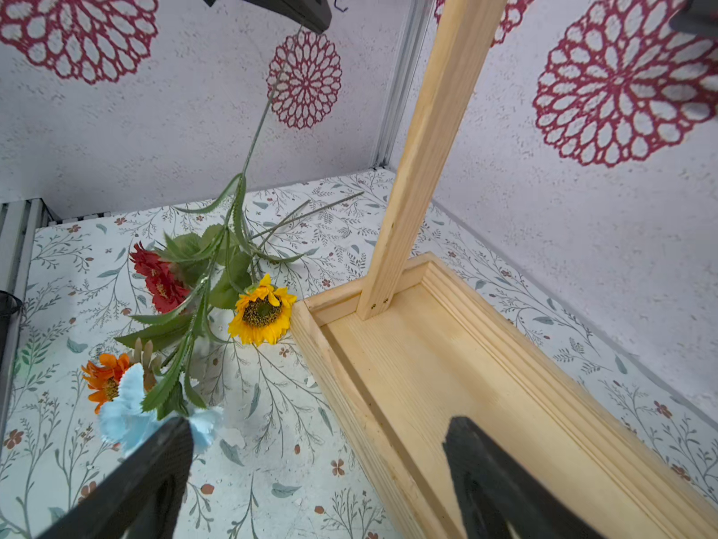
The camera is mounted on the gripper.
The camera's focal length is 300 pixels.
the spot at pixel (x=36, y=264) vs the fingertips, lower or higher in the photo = higher
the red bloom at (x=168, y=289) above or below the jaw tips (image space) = above
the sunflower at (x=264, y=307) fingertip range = 28 cm
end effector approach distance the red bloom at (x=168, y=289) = 24 cm
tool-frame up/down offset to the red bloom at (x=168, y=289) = 10 cm down
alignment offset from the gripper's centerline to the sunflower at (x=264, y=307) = 7 cm left / 12 cm down
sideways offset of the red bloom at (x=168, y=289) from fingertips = 18 cm left
